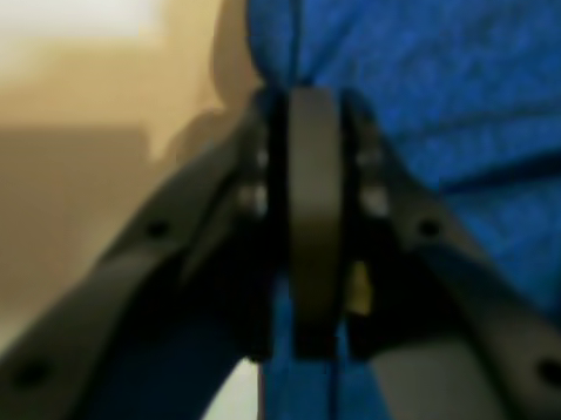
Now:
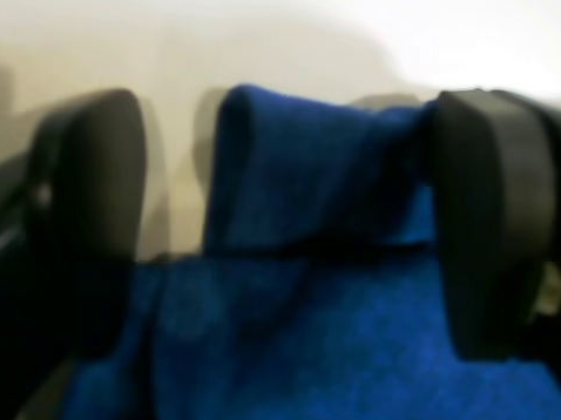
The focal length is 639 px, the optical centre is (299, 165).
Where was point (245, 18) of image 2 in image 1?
out of view
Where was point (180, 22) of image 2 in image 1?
out of view
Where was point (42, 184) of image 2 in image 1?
on the gripper
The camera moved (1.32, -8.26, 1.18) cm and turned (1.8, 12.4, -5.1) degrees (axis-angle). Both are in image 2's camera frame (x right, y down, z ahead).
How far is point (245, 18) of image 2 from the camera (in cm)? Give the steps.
In image 1: out of view, so can't triangulate
Depth ≈ 12.1 cm
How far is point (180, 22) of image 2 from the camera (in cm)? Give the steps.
In image 1: out of view, so can't triangulate
Depth ≈ 12.0 cm
